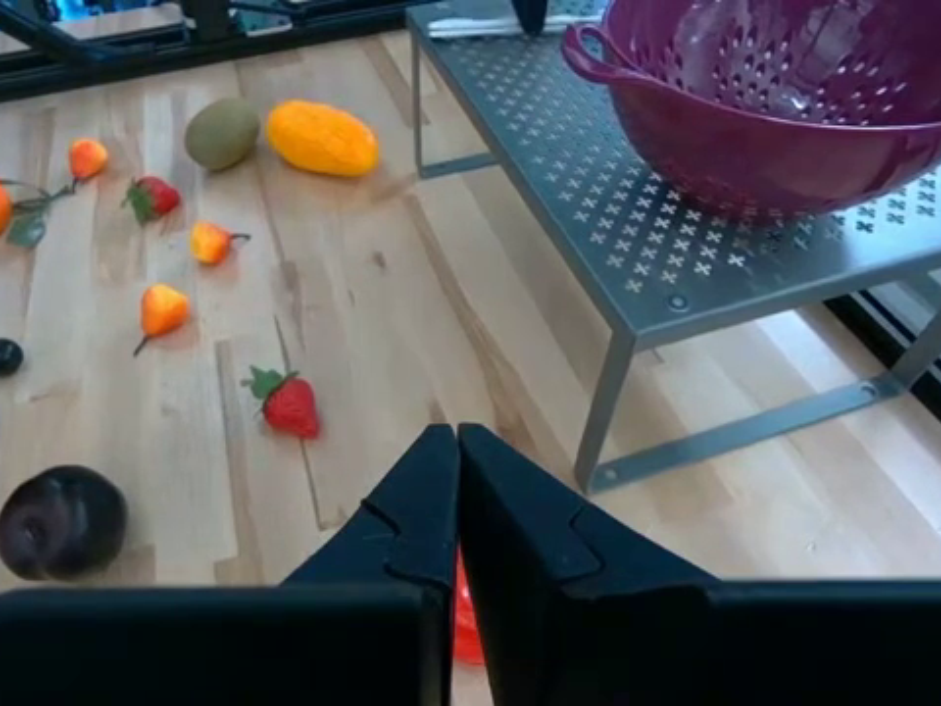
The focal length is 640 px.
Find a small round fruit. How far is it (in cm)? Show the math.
Position in the image: (220, 138)
Edges: (196, 160), (250, 106)
Span in the image = √((250 − 196)² + (160 − 106)²) = 76 px
True span ≈ 6.6 cm
Distance = focal length × true span / span in the image = 640 × 6.6 / 76 = 55.6 cm
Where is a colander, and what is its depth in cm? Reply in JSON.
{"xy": [794, 100], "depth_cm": 30.3}
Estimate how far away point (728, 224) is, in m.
0.283
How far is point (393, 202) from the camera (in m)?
0.523
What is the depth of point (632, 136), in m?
0.258
